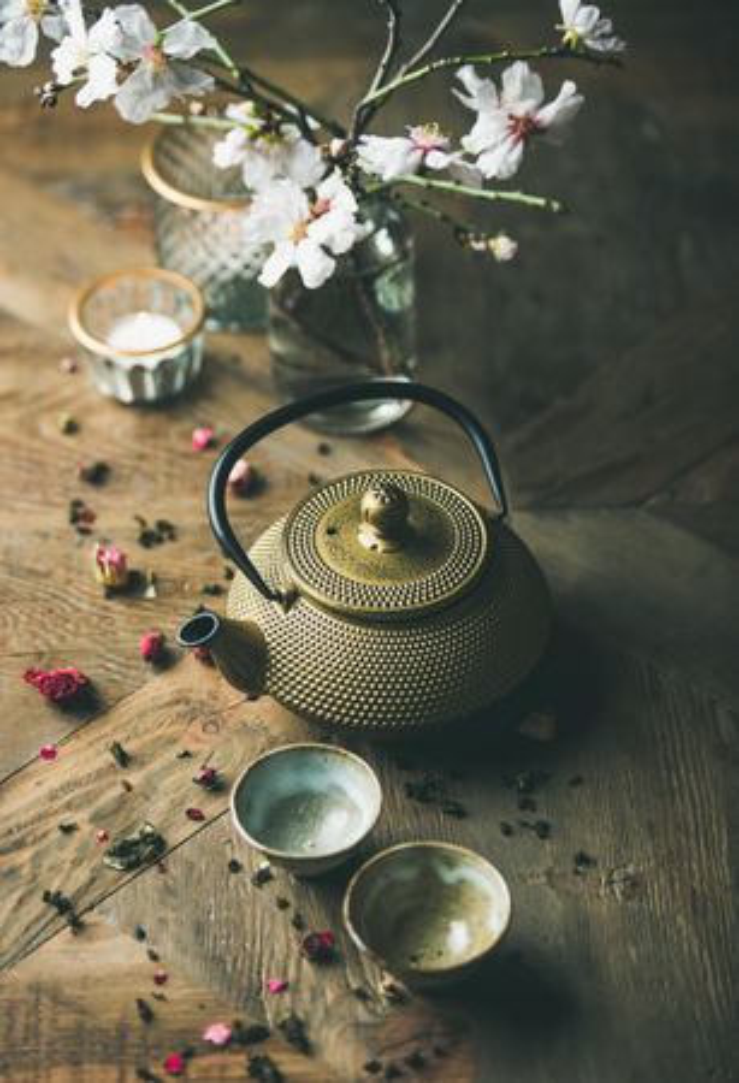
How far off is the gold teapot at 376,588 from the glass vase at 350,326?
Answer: The distance is about 219 mm.
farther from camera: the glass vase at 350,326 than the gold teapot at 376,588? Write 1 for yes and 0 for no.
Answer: 1
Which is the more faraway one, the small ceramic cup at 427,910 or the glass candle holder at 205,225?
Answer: The glass candle holder is deeper.
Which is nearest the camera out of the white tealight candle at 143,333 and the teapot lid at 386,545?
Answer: The teapot lid is nearer.
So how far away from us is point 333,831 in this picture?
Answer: 1078 mm from the camera.
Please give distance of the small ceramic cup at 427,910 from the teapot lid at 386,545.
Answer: Best guess: 168 mm.
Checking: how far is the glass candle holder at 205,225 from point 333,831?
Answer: About 394 mm apart.
